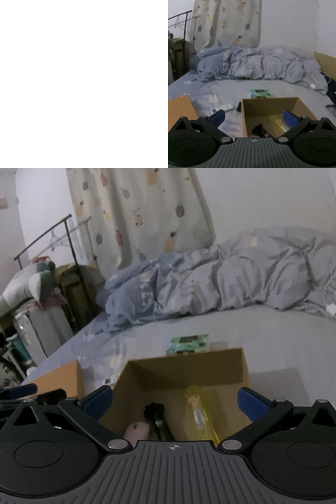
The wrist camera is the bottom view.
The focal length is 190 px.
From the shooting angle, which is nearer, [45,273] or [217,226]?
[45,273]

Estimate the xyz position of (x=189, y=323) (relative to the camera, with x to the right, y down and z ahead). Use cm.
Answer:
(9.6, -5.8, 88.0)

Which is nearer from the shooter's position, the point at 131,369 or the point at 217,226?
the point at 131,369

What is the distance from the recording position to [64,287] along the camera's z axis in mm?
1443

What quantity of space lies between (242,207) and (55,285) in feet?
4.981

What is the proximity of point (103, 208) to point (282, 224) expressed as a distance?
1400 millimetres

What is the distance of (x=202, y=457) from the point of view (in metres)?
0.049

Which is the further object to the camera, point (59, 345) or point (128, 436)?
point (59, 345)

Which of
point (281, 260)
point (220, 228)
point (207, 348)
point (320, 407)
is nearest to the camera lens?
point (320, 407)

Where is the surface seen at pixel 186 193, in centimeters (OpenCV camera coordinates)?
(12.2, -101.5, 111.0)

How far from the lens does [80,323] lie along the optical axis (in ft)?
5.310

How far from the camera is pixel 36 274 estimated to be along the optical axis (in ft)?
3.464

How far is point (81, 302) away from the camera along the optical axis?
1575 mm

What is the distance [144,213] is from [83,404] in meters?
1.535

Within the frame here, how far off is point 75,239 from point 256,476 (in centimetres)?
196.8

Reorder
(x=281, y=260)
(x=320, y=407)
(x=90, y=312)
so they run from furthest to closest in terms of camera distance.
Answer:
(x=90, y=312) > (x=281, y=260) > (x=320, y=407)

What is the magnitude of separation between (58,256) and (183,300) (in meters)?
1.549

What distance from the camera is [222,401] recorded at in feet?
1.456

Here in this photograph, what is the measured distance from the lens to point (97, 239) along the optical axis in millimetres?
1484

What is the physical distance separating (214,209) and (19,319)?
5.358ft

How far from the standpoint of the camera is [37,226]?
62.85 inches

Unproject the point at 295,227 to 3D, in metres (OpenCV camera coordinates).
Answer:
(0.789, -0.691, 0.885)

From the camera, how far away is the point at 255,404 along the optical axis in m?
0.100
